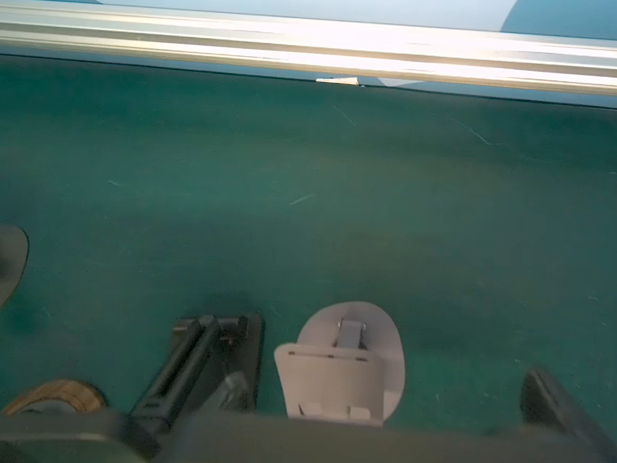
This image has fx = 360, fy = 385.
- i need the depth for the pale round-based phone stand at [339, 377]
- 203 mm
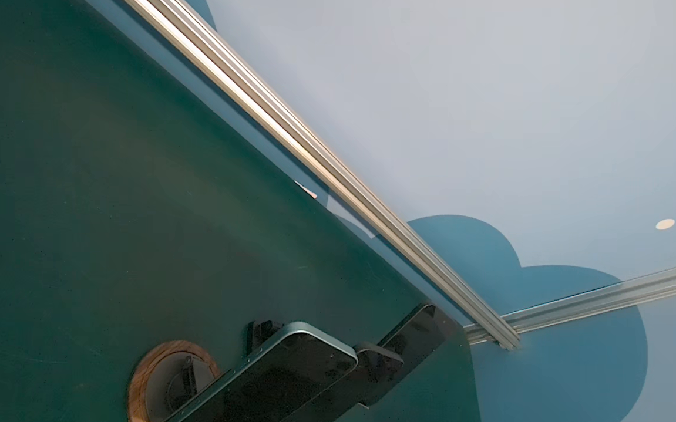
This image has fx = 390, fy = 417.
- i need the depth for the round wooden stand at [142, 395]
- 297 mm
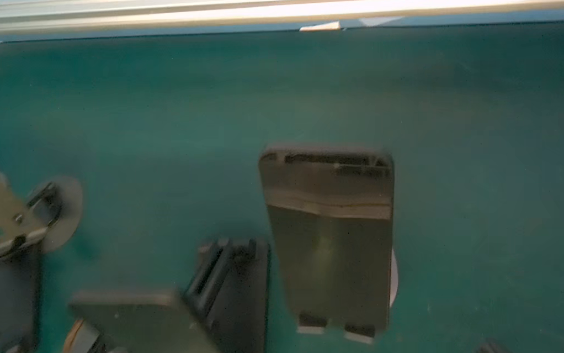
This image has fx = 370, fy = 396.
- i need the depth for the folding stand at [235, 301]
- 331 mm
